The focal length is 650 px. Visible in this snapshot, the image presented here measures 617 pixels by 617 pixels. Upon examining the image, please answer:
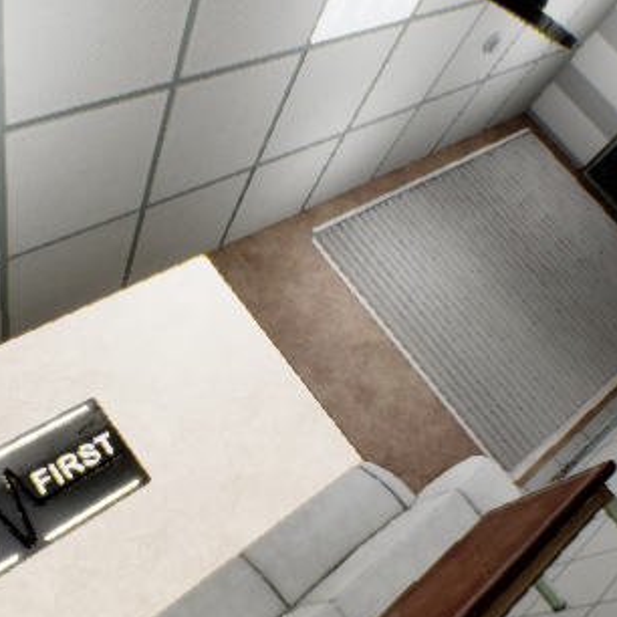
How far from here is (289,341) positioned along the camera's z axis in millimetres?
5459

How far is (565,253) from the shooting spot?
7391mm

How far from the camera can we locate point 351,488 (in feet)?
15.5

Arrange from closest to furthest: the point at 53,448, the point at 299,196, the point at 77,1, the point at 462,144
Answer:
1. the point at 77,1
2. the point at 53,448
3. the point at 299,196
4. the point at 462,144

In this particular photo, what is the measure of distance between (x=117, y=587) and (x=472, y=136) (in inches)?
254

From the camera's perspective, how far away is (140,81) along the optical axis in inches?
133

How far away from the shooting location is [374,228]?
645 centimetres

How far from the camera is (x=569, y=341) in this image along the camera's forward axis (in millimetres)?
6678

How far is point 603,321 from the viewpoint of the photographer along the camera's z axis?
703 centimetres

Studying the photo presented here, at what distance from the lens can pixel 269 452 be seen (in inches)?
191

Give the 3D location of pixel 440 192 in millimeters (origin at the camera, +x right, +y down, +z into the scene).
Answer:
(1334, -1149, 7116)

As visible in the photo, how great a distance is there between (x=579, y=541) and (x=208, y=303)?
322 centimetres

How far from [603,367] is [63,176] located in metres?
5.41

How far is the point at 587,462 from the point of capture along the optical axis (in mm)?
5358

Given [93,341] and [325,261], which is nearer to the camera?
[93,341]

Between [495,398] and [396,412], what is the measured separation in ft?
3.25

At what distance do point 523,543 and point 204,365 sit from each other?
3.16 m

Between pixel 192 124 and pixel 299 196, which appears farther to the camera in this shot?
pixel 299 196

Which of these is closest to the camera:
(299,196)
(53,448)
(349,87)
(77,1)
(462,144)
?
(77,1)

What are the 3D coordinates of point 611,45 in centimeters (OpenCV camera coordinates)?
(325, -278, 788)

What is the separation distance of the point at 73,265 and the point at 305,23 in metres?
2.06

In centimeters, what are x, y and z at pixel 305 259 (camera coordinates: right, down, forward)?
(-5, -42, 606)

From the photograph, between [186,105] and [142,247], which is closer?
[186,105]
